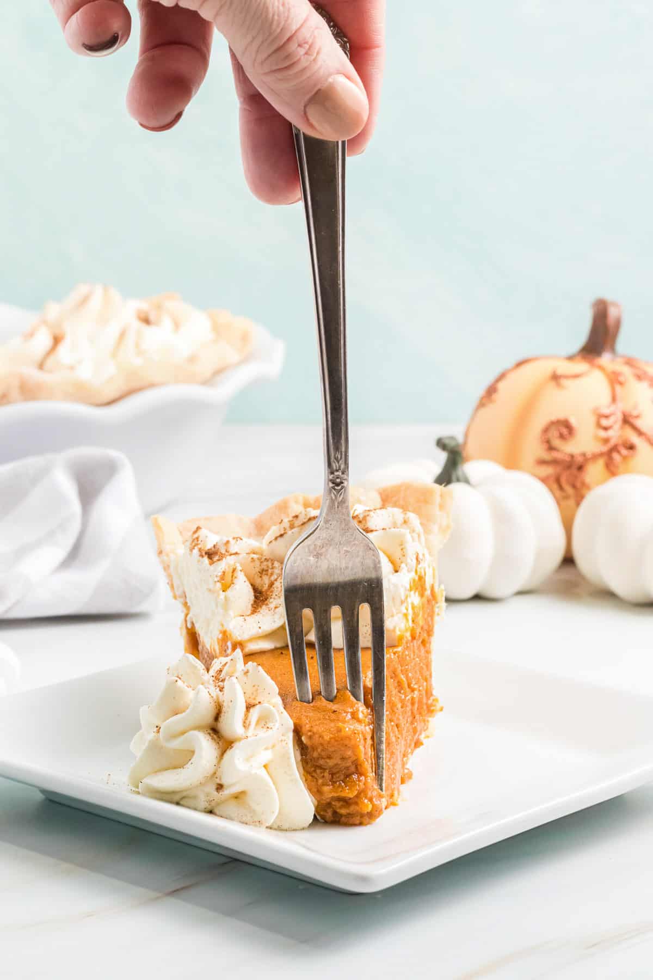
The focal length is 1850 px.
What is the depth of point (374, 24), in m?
0.480
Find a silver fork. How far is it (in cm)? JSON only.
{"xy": [336, 531], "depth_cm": 41.8}
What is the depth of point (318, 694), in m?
0.402
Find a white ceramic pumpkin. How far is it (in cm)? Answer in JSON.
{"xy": [488, 524], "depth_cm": 58.7}
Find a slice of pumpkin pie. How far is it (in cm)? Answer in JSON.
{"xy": [256, 627], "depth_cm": 42.2}
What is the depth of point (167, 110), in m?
0.506
